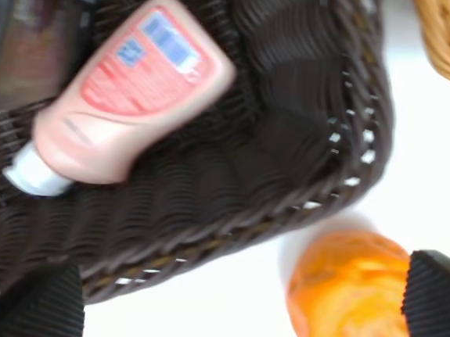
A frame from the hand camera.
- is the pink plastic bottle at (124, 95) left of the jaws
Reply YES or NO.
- YES
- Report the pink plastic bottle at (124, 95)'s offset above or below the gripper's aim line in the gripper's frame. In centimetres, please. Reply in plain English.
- Aligning the fingers with the pink plastic bottle at (124, 95), as seen in the wrist camera, takes a vertical move of 1.8 cm up.
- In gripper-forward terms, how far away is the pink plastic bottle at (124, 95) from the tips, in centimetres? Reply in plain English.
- Measured along the approach axis, the fingertips are short of the pink plastic bottle at (124, 95) by 9.7 cm.
